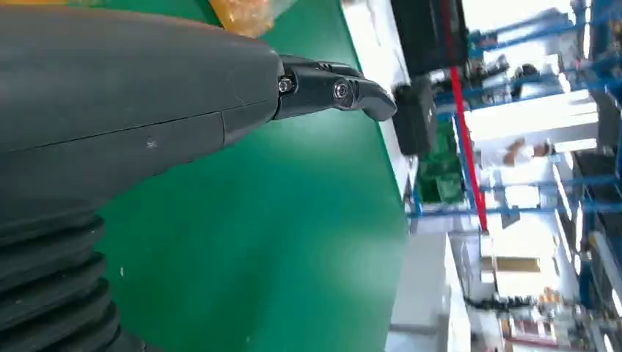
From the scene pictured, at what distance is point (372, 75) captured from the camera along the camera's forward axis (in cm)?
92.3

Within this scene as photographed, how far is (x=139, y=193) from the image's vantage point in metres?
0.276

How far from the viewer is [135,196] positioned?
10.71 inches

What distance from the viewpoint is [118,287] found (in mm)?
249

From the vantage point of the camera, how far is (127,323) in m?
0.252
